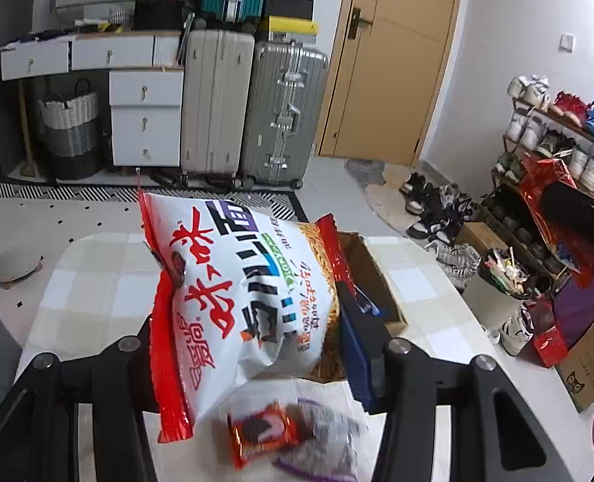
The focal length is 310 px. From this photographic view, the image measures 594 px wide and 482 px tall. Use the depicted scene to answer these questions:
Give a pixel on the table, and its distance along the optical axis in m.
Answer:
[101,293], 0.423 m

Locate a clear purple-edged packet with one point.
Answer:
(327, 447)

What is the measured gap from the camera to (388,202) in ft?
6.976

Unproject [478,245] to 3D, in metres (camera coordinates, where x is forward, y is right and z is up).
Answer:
(1.640, 1.115, -0.057)

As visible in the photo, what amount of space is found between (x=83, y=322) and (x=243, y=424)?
0.280 m

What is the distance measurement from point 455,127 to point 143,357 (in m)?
3.038

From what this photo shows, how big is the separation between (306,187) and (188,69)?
1.060 m

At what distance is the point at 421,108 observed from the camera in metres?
2.483

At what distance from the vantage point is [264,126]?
62.60 inches

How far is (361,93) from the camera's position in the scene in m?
2.223

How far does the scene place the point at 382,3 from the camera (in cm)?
178.4

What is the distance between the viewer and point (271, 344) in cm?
9.0

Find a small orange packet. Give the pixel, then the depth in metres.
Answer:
(261, 434), 0.320 metres

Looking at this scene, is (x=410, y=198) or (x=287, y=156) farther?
(x=410, y=198)

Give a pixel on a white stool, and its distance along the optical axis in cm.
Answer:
(4, 253), 93.5 cm

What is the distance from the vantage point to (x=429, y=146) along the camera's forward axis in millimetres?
2842

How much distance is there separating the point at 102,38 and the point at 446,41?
8.971ft

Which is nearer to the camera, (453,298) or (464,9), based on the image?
(453,298)

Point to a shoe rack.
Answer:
(561, 135)

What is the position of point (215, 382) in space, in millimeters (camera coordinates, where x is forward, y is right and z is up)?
(77, -22, -40)

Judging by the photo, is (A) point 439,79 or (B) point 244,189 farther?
(A) point 439,79

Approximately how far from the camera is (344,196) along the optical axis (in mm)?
2047

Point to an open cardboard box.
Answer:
(373, 273)
